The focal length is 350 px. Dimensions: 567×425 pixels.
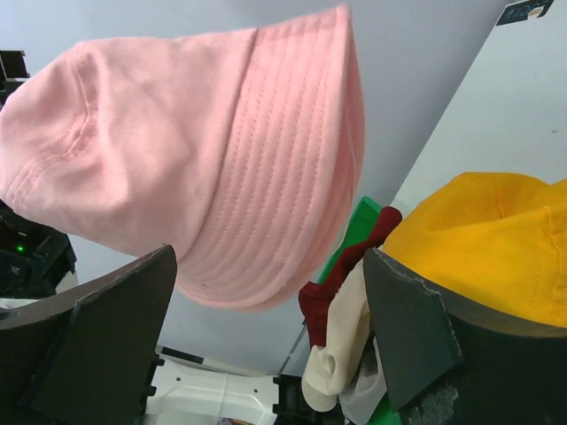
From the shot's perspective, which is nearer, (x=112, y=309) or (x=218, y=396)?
(x=112, y=309)

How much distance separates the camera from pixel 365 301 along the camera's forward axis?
1.302 feet

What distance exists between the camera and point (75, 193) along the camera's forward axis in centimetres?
18.2

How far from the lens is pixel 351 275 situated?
43.6cm

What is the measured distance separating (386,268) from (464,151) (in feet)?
1.806

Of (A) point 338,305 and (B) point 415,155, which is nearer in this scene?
(A) point 338,305

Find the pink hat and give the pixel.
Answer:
(196, 169)

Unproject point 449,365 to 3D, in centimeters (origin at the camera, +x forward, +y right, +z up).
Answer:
(7.3, 3.5, -3.2)

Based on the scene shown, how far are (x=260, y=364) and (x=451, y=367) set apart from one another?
37.69 inches

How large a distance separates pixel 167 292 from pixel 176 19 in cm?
62.5

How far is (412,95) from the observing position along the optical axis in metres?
0.702

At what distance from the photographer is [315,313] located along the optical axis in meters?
0.539

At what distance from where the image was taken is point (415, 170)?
0.700 meters

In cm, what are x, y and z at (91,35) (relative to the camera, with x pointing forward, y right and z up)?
(60.9, -34.1, 32.3)

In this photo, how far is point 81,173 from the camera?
181 millimetres

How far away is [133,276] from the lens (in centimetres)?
10.8

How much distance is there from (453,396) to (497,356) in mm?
21

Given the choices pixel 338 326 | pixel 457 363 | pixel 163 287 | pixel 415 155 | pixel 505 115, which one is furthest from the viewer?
pixel 415 155
